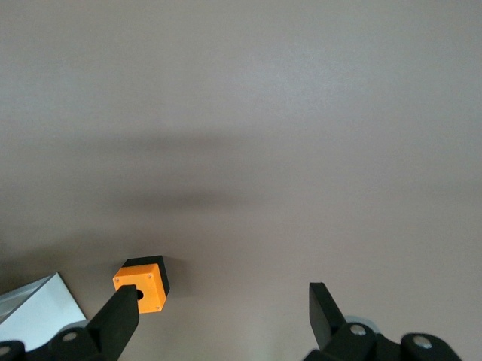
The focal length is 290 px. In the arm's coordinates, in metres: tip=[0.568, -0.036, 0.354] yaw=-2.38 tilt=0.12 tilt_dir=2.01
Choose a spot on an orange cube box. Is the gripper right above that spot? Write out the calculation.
Orange cube box: at (141, 284)
Spot straight below the gripper: (242, 168)
Error right in the image: about -0.174 m
Error up in the image: about -0.190 m
Image right, in the arm's axes = (cos(yaw), sin(yaw)) = (cos(-2.38), sin(-2.38)) = (-0.724, -0.690)
Image up, in the arm's axes = (-sin(yaw), cos(yaw)) = (0.690, -0.724)
Move = error right * image right + error up * image up = -0.174 * (-0.724, -0.690) + (-0.190) * (0.690, -0.724) = (-0.005, 0.258) m
New position = tip + move = (0.568, -0.036) + (-0.005, 0.258) = (0.563, 0.222) m
Distance to move = sqrt((-0.005)^2 + 0.258^2) = 0.258 m
Lined up (within 0.02 m)? 0.258 >= 0.02, so no
